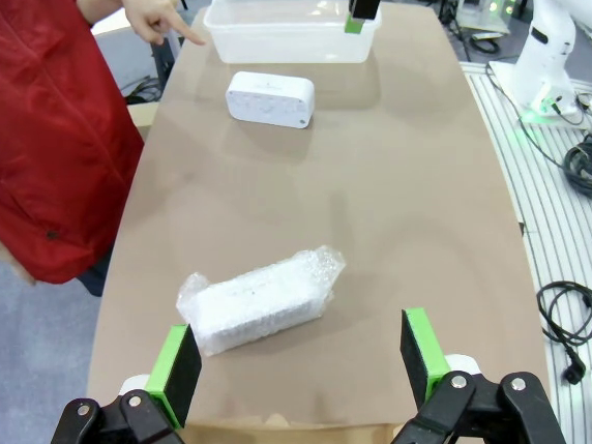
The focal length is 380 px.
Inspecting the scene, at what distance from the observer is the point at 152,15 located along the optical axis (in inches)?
19.75

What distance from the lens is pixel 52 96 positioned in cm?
45.2

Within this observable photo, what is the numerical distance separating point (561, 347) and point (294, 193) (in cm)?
53.8

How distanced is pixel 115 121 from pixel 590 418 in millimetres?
1009

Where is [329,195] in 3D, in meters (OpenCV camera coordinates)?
(0.048, -0.039, 0.537)

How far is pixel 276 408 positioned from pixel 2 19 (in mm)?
626

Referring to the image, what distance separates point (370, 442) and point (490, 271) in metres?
0.274

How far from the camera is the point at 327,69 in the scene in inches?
26.88

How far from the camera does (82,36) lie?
509mm

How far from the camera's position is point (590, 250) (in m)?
0.613

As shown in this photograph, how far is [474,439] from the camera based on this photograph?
0.358 meters

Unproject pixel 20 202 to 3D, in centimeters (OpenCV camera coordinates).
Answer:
(-41.5, -2.9, 45.9)

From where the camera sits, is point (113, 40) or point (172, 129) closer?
point (172, 129)

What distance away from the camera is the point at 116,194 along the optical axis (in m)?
0.625

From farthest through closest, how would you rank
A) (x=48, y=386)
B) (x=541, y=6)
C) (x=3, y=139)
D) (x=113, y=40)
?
(x=113, y=40), (x=48, y=386), (x=541, y=6), (x=3, y=139)

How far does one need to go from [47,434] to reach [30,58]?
146.7 centimetres

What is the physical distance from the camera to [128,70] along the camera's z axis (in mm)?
2148

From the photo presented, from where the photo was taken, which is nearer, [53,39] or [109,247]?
[53,39]

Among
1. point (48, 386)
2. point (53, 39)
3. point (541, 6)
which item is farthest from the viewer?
point (48, 386)

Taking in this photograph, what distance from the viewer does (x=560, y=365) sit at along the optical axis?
1.665 ft

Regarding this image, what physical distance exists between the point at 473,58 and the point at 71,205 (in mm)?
2589

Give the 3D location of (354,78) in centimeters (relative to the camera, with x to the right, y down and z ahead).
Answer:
(11.0, -27.0, 66.7)

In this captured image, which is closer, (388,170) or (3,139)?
(3,139)
